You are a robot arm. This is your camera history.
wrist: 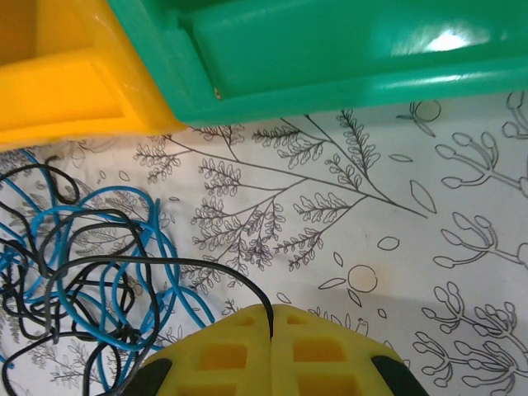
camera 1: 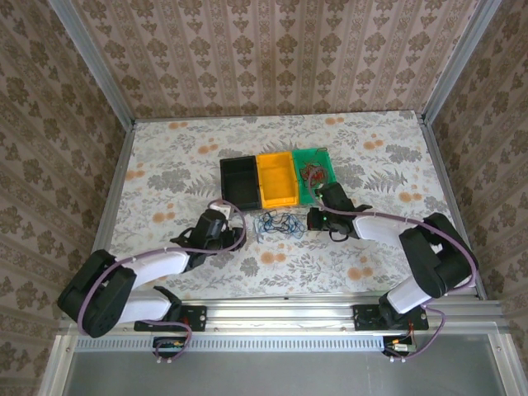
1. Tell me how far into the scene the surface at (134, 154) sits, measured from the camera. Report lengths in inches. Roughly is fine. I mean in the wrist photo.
Estimated at 5 inches.
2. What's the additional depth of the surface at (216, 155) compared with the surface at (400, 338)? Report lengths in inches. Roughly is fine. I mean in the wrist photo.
by 1 inch
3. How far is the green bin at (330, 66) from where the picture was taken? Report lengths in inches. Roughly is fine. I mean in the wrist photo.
The depth is 3 inches.
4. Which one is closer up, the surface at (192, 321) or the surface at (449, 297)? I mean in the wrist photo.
The surface at (449, 297) is nearer.
